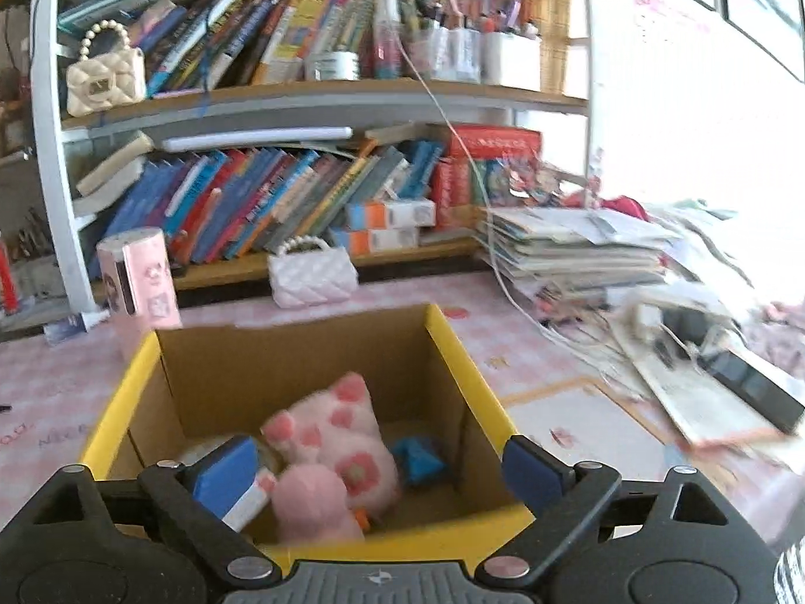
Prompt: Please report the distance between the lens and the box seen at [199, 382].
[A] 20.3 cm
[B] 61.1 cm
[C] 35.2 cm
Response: C

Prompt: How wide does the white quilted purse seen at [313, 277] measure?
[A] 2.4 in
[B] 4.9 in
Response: B

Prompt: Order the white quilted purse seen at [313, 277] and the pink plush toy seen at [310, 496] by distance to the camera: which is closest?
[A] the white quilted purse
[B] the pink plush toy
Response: B

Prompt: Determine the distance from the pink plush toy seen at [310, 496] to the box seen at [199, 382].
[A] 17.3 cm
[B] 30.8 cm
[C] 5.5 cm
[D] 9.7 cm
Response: A

